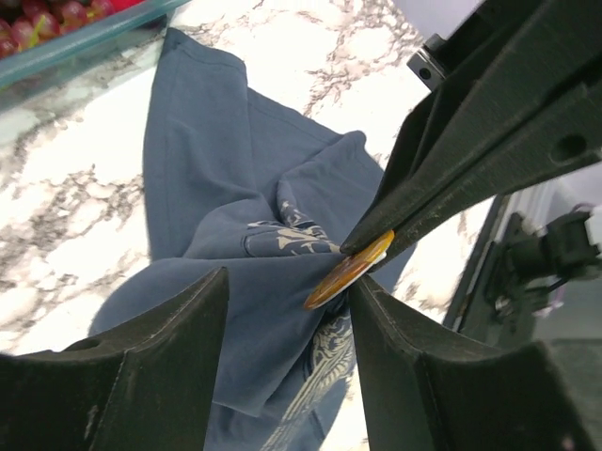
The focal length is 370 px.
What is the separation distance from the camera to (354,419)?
0.389 metres

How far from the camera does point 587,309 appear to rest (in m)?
0.667

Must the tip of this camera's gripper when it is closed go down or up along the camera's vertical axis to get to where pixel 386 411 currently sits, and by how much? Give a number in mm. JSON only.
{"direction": "down", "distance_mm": 21}

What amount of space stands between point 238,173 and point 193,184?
0.168ft

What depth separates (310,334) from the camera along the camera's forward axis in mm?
161

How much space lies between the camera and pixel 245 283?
0.553ft

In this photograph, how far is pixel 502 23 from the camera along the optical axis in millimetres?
126

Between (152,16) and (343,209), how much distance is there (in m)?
0.282

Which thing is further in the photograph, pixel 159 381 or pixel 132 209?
pixel 132 209

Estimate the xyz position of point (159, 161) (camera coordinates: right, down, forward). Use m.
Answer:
(-0.144, -0.069, 0.366)

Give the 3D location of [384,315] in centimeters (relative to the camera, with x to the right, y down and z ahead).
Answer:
(2.1, 2.2, 9.5)

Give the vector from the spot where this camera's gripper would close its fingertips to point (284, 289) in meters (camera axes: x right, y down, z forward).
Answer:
(-0.002, 0.008, 0.015)

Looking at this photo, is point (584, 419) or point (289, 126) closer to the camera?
point (584, 419)

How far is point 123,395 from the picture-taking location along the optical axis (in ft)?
0.202

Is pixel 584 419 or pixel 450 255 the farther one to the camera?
pixel 450 255

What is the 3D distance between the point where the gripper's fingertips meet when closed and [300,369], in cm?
5.0

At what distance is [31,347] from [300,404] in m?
0.230

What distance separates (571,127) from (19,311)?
358 mm

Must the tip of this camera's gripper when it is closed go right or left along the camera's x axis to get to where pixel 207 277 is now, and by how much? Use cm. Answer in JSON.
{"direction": "left", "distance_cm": 2.8}

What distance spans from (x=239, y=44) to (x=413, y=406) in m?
0.490

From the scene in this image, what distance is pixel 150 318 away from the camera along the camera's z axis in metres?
0.093

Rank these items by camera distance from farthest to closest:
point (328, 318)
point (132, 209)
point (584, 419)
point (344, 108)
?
point (344, 108) → point (132, 209) → point (328, 318) → point (584, 419)

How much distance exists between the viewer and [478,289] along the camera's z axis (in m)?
0.540

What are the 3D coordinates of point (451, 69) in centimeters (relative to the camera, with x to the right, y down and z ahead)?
(6.6, -7.1, 16.3)

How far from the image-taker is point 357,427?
38.8 centimetres

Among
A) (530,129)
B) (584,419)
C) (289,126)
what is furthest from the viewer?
(289,126)

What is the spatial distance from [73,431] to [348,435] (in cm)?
38.4
